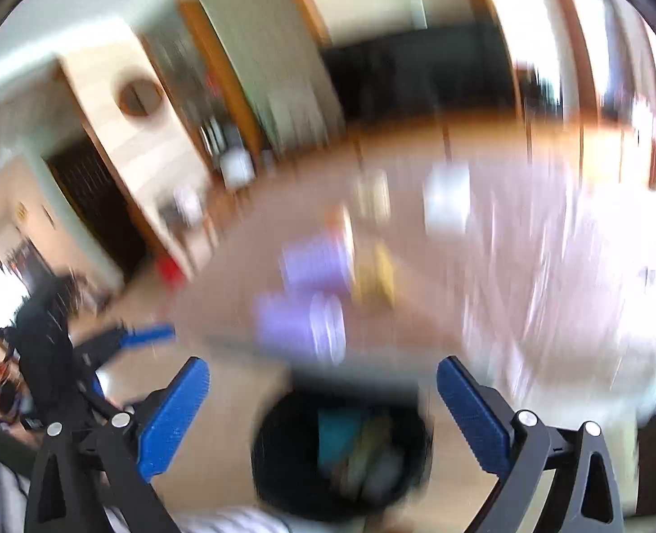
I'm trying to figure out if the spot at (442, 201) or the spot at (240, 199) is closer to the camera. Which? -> The spot at (442, 201)
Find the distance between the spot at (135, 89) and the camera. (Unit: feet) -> About 5.3 feet
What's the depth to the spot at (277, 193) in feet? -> About 2.0 feet
